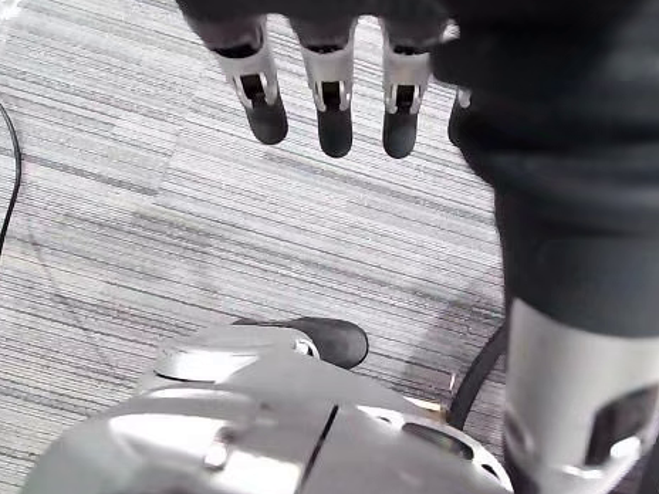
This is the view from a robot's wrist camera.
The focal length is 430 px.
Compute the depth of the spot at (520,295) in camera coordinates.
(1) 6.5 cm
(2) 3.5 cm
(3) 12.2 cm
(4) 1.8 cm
1

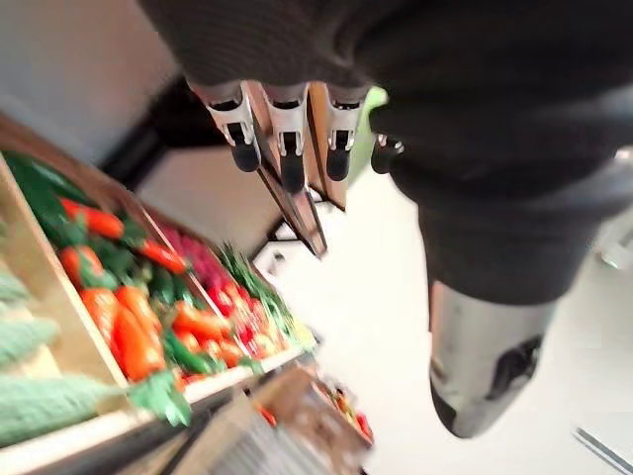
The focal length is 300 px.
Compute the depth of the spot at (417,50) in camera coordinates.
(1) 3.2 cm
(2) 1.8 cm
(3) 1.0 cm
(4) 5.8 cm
4

